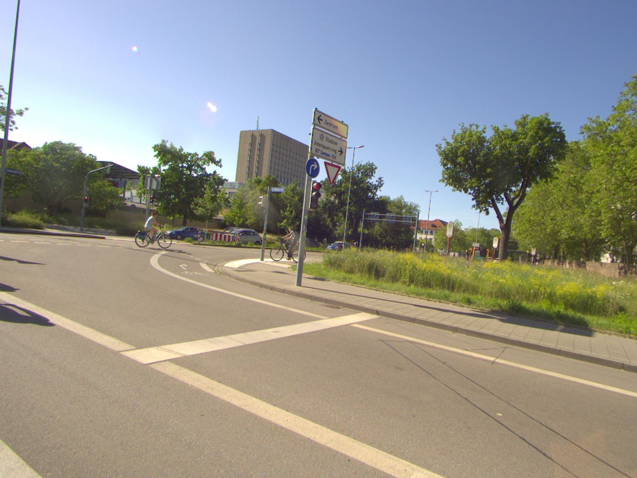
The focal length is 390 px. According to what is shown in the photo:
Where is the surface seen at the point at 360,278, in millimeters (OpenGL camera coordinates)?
(1576, -1419, -14478)

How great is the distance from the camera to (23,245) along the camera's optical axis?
15.2m

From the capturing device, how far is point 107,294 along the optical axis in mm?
8274

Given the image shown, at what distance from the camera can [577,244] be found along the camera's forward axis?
5640cm

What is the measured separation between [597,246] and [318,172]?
64.5 m

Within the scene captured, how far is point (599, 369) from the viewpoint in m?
6.59

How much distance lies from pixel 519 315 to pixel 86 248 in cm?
1641

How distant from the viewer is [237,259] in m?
19.5

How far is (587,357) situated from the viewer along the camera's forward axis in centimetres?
704

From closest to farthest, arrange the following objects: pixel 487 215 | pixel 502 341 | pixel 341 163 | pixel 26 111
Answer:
pixel 502 341
pixel 341 163
pixel 487 215
pixel 26 111

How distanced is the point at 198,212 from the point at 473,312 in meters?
40.6

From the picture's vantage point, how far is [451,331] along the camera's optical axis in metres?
8.48

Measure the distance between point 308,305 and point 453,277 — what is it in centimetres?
606

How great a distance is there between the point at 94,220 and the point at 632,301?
49.1 m

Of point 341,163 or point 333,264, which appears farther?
point 333,264

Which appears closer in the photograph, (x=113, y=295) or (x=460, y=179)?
(x=113, y=295)

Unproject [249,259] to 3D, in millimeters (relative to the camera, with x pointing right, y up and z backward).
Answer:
(-3406, -1008, -19894)

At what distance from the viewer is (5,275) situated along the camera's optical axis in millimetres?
8940

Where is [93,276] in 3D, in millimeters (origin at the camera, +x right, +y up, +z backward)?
(-5688, -926, -10350)

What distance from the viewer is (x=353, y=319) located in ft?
28.4

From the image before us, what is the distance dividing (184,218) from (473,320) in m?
54.5

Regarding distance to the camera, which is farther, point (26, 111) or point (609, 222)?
point (26, 111)

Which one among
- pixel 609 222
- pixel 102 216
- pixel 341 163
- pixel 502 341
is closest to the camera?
pixel 502 341
